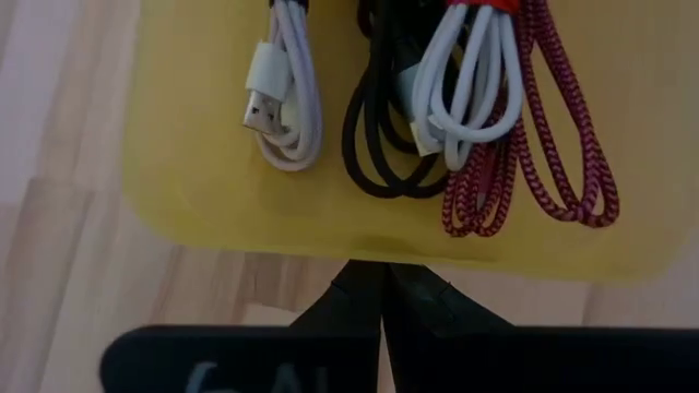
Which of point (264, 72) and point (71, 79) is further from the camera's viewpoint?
point (71, 79)

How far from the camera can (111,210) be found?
0.131 meters

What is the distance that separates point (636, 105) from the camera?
5.63 inches

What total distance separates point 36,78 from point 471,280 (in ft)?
0.591

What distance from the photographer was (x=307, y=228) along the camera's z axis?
13.5 cm

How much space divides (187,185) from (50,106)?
0.057m

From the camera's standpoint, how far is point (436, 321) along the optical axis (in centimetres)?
6.1

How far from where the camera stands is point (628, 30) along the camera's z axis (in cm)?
14.2

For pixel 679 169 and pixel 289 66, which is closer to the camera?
pixel 289 66

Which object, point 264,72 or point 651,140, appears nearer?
point 264,72

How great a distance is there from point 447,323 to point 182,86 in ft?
0.418

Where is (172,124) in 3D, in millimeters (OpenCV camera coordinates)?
(-69, -29, 134)

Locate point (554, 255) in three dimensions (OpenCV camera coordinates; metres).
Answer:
(0.080, 0.022, 0.139)

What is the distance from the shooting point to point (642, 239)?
5.57 inches

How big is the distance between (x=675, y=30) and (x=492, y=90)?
0.111 meters

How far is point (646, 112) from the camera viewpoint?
14.3cm

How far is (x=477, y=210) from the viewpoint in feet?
0.345

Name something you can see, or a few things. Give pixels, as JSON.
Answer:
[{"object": "grey-silver cable", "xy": [291, 98]}, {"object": "black cable", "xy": [380, 153]}, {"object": "white cable", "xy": [468, 93]}, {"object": "dark red cable", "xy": [555, 167]}]
